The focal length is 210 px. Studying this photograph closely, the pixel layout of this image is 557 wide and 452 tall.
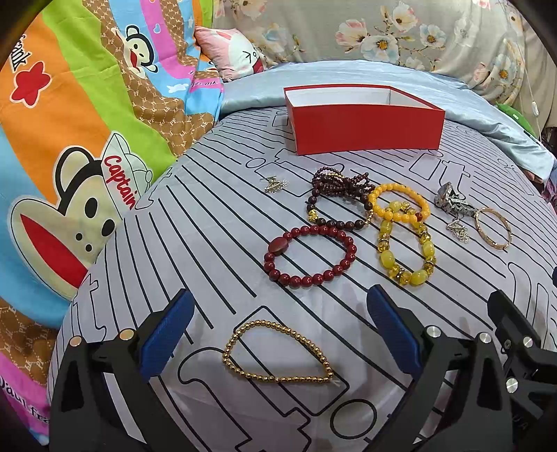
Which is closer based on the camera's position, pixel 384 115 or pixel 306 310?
pixel 306 310

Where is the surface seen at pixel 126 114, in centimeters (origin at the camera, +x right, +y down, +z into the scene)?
(-25.2, -18.5, 25.4)

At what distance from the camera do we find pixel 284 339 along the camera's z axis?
11.7 centimetres

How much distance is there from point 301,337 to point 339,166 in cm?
19.2

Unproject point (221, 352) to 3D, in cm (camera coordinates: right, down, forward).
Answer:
(-3.6, 8.0, 11.4)

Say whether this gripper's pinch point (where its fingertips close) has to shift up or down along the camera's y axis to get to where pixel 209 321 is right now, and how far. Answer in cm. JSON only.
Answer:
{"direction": "down", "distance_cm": 3.1}

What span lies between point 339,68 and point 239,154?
2.930 feet

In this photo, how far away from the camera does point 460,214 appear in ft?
0.53

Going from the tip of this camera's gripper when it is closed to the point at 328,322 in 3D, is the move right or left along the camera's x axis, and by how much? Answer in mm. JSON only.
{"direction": "right", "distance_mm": 31}

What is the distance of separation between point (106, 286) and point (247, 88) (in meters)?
0.62

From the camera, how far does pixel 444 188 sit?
169 mm

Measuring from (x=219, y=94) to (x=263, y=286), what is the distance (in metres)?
0.56

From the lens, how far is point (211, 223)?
19.9 centimetres

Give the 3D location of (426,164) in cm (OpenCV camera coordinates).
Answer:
(19.3, -8.0, 22.3)

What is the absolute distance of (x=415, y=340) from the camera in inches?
2.38

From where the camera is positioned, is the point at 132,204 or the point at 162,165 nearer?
the point at 132,204

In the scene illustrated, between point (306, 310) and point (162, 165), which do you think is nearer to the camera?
point (306, 310)

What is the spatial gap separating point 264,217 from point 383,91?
1.262 feet

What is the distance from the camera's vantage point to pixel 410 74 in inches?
28.16

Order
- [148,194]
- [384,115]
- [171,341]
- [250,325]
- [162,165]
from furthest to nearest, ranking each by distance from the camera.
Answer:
[162,165] > [148,194] > [384,115] > [250,325] > [171,341]

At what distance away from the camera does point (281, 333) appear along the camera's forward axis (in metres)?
0.12

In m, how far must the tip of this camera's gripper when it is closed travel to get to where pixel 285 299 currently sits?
0.02

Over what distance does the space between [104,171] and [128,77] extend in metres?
0.23

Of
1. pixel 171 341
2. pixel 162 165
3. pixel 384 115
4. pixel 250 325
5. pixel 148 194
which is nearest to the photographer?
pixel 171 341

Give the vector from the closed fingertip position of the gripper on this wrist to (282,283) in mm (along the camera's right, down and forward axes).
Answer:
(3, 5, 14)

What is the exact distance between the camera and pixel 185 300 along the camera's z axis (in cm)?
10.6

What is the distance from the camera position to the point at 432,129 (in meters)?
0.23
